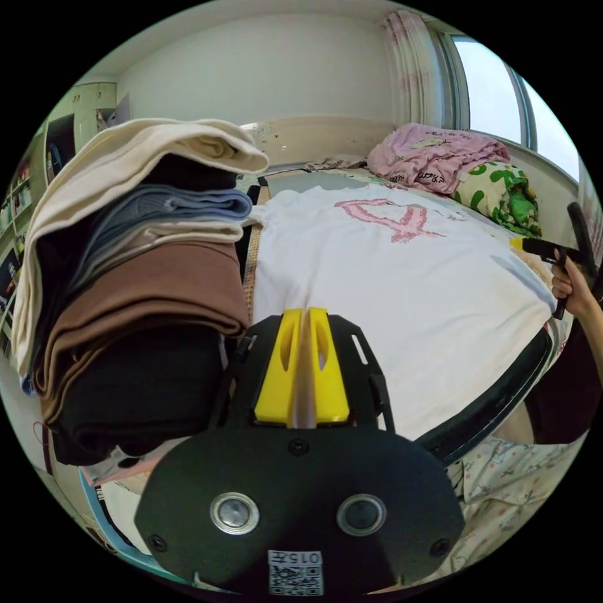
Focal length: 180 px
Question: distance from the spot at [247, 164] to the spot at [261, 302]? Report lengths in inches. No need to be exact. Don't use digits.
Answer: eight inches

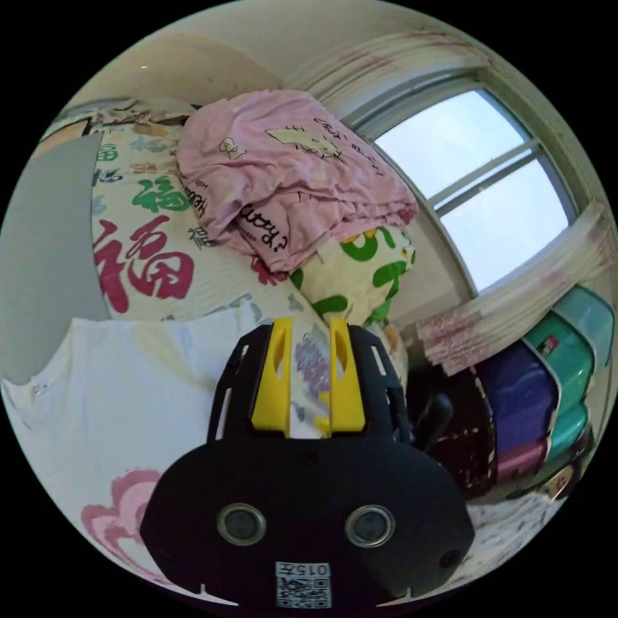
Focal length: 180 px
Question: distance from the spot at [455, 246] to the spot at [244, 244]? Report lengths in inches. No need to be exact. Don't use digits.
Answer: sixty-three inches

